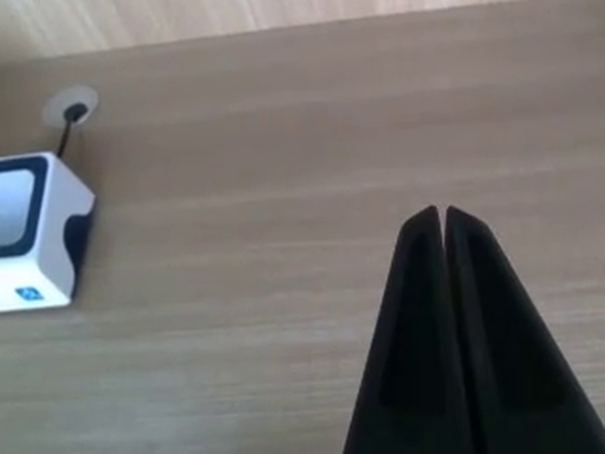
- So is the scanner at (x=8, y=233) further from the camera than 82 cm, would you say? Yes or no?
= No
- What's the z-distance of the spot at (x=190, y=31) from the camera in centimeters? Number only.
= 66
- How do the spot at (x=524, y=210) and the spot at (x=97, y=91) compare, which is closer to the camera?
= spot at (x=524, y=210)
